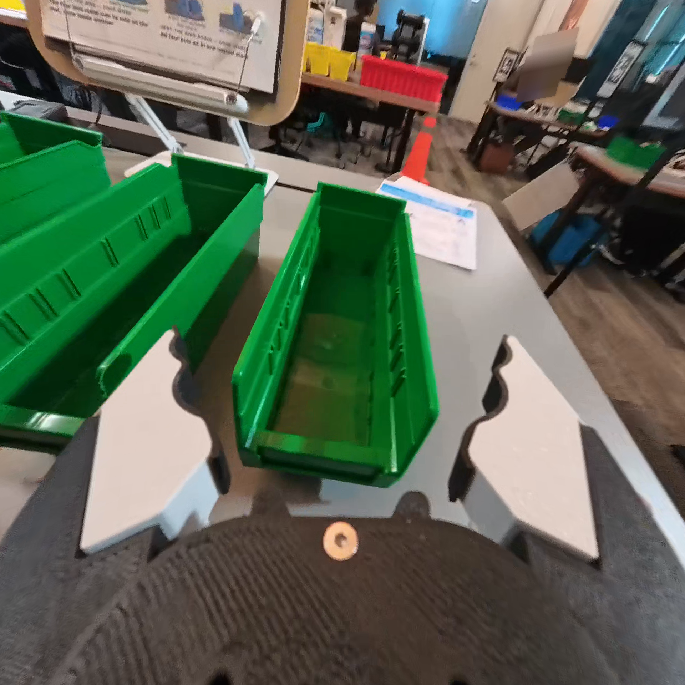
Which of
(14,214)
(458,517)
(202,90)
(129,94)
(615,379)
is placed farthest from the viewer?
(615,379)

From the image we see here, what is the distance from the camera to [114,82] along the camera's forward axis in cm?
37.4

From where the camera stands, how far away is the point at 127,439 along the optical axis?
0.072 m

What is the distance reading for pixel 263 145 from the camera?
2.747 meters

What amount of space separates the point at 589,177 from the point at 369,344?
251.6cm

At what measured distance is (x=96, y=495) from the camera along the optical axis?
0.198 ft

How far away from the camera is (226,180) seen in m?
0.322

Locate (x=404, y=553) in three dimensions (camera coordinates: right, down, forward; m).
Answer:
(0.010, 0.035, 0.048)

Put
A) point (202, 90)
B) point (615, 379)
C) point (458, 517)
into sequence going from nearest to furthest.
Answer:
point (458, 517) < point (202, 90) < point (615, 379)

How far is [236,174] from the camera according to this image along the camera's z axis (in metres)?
0.317

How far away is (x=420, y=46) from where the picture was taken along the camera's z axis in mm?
1604

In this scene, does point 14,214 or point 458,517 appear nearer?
point 458,517

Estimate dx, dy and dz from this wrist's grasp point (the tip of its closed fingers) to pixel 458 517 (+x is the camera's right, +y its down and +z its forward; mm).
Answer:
(84, 141, 55)

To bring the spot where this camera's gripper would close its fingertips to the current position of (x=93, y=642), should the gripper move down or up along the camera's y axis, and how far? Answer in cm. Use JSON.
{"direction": "down", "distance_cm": 5.6}

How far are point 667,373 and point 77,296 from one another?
7.817 feet

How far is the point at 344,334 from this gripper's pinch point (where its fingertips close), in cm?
15.9

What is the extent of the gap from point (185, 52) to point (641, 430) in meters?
1.890

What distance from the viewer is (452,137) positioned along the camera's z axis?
4946 mm

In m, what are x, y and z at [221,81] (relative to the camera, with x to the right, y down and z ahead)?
(-0.153, -0.331, 0.364)

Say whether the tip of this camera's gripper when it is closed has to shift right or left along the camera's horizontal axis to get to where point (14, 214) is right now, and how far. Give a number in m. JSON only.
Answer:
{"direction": "left", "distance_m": 0.286}

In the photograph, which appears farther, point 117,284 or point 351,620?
point 117,284

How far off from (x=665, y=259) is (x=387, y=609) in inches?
145.94

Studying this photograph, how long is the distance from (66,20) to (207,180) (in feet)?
0.855

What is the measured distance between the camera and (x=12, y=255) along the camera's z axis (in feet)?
0.564

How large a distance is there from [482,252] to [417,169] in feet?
9.420

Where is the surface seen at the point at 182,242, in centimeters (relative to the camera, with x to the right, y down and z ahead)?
(-19.1, -11.9, 34.2)

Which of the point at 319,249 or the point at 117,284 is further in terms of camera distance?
the point at 319,249
